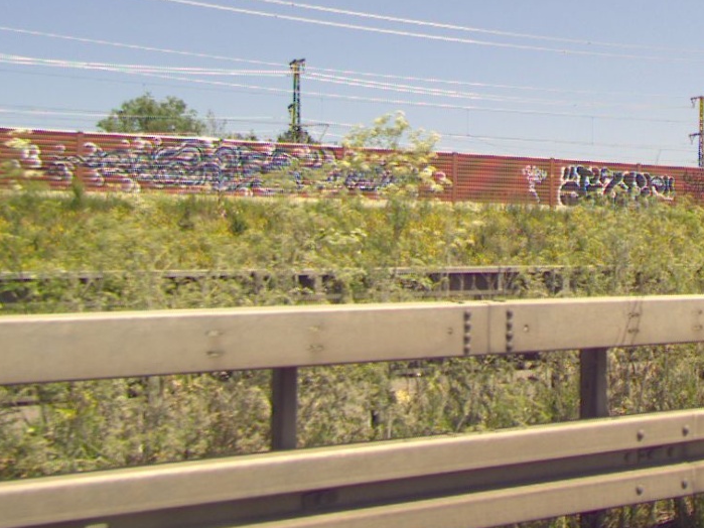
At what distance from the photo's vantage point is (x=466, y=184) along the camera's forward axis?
139ft

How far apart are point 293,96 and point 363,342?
72.3 metres

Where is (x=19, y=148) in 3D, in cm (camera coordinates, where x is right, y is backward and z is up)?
(-1117, -3552, 383)

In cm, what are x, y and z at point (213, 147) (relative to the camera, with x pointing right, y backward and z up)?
(-506, -3804, 420)

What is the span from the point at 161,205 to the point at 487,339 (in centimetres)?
3249

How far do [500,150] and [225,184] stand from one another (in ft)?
40.3

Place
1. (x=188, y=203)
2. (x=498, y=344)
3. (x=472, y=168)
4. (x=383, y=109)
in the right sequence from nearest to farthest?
(x=498, y=344), (x=383, y=109), (x=188, y=203), (x=472, y=168)

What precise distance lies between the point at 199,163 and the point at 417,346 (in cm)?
3507

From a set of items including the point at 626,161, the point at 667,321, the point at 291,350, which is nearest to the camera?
the point at 291,350

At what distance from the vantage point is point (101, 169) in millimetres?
36525

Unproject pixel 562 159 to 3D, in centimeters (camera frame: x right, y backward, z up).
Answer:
(967, -4426, 458)

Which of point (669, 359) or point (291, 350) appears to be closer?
point (291, 350)

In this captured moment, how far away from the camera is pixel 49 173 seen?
3593 centimetres

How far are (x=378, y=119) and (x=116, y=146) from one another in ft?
108

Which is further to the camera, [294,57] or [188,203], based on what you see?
[294,57]

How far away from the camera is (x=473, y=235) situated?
123 feet

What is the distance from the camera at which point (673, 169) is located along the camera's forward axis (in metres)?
46.8

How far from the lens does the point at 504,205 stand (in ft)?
135

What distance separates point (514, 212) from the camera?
39.5m

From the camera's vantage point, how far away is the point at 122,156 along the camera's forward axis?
36.8 metres

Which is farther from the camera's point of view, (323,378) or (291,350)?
(323,378)

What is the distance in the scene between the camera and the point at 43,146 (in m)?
35.8

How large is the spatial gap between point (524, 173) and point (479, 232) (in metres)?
7.19
